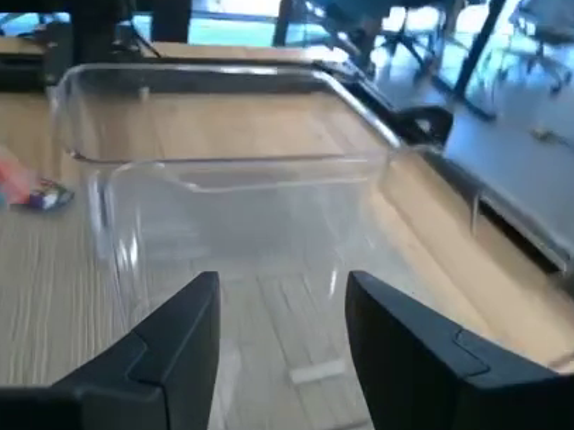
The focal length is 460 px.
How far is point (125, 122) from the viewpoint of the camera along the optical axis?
502 mm

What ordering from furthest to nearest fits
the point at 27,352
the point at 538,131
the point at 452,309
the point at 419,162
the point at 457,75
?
the point at 457,75 > the point at 538,131 > the point at 419,162 > the point at 452,309 > the point at 27,352

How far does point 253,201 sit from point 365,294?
0.251 meters

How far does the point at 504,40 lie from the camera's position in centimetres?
363.3

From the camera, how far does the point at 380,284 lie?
99 millimetres

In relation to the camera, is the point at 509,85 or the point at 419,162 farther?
the point at 509,85

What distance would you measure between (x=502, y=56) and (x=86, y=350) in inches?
159.76

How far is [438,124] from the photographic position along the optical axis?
0.610 meters

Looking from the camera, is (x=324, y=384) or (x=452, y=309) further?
(x=452, y=309)

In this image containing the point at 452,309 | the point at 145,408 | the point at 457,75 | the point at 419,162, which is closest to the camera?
the point at 145,408

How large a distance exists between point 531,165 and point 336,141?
248.7 centimetres

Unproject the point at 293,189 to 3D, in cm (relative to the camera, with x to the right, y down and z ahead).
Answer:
(0.4, -1.9, 33.8)

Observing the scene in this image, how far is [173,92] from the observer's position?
0.572 metres

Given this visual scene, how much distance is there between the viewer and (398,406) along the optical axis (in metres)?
0.079

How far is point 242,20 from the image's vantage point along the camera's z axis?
3.138 metres

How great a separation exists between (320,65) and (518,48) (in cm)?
357.9

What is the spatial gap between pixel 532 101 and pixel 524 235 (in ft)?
11.470

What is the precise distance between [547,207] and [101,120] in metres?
2.367

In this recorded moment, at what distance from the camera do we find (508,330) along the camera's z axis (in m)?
0.369

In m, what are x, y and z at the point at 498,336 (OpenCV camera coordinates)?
(0.158, 0.092, 0.362)

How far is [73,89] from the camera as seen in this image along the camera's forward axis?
1.118 feet

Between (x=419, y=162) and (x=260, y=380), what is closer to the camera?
(x=260, y=380)

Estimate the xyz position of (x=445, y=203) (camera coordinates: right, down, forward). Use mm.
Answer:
(164, -13, 500)
